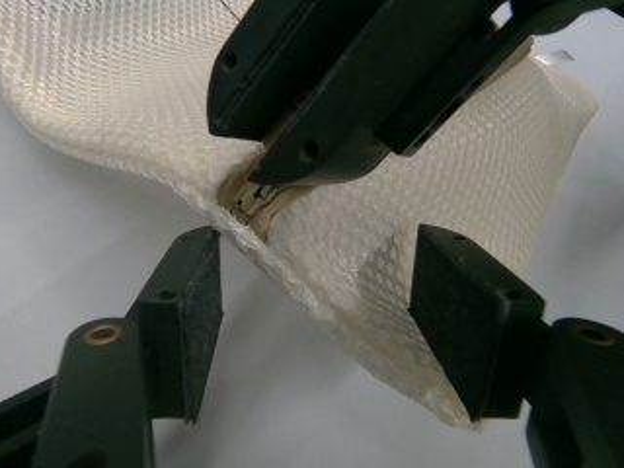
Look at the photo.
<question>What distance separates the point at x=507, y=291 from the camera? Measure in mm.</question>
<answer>From where the picture was taken, the point at x=507, y=291 is about 67 mm away.</answer>
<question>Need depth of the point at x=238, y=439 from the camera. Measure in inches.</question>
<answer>The z-distance from the camera to the point at x=238, y=439 is 4.7 in.</answer>
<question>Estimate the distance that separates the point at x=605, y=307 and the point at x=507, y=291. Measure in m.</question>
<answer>The Euclidean distance from the point at x=605, y=307 to the point at x=507, y=291 measures 0.160 m.</answer>
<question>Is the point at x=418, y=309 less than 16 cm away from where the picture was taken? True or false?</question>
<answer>True</answer>
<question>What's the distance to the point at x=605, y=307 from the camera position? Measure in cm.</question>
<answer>The z-distance from the camera to the point at x=605, y=307 is 19.4 cm.</answer>
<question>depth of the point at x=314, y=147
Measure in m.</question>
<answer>The point at x=314, y=147 appears at a camera distance of 0.065 m.</answer>
